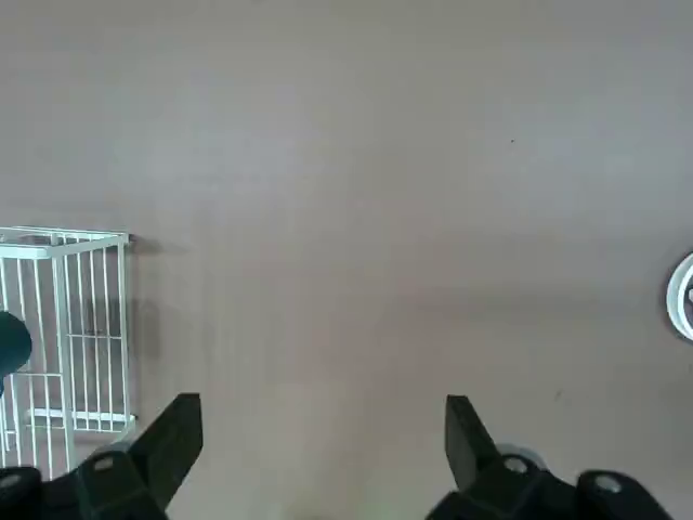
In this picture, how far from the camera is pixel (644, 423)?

approx. 25.8in

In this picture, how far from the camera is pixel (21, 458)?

approx. 27.3in

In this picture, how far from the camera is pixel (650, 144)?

approx. 23.1in

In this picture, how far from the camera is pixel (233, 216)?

approx. 24.5in

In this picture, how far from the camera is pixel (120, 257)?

approx. 24.7in

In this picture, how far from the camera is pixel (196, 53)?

approx. 23.0in

